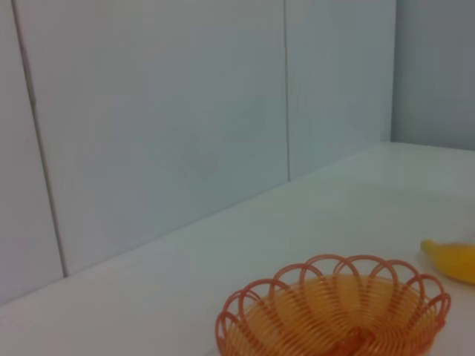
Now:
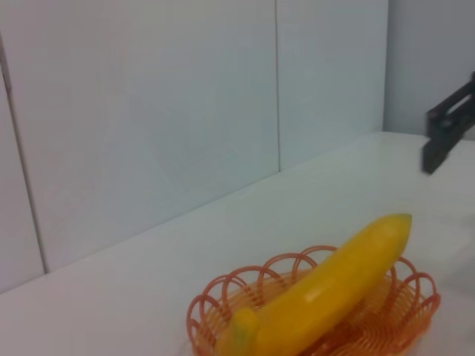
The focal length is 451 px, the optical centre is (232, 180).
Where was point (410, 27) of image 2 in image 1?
[416, 39]
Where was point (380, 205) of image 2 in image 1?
[388, 212]
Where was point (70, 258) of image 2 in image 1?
[88, 263]
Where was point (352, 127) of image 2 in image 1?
[360, 137]
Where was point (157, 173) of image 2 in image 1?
[171, 181]
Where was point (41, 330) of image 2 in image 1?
[63, 330]
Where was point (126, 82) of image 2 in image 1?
[142, 95]
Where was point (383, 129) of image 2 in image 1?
[391, 139]
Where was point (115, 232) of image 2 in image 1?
[131, 238]
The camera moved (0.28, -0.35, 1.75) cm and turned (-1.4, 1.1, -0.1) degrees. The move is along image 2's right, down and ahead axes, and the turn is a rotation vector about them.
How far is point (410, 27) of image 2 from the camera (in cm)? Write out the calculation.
In image 1: (416, 39)
Lens distortion: small
With the camera's turn undone = (416, 39) rotated by (1.4, -1.1, 0.1) degrees = (408, 28)
Parallax in x = 408 - 410 = -2 px, too small to triangulate
Depth by eye: about 86.0 cm
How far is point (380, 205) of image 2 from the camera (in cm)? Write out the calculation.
In image 1: (388, 212)
Lens distortion: small
With the camera's turn undone = (388, 212) rotated by (1.4, -1.1, 0.1) degrees = (378, 201)
Parallax in y = 201 - 205 = -4 px, too small to triangulate
Depth by eye: about 56.7 cm
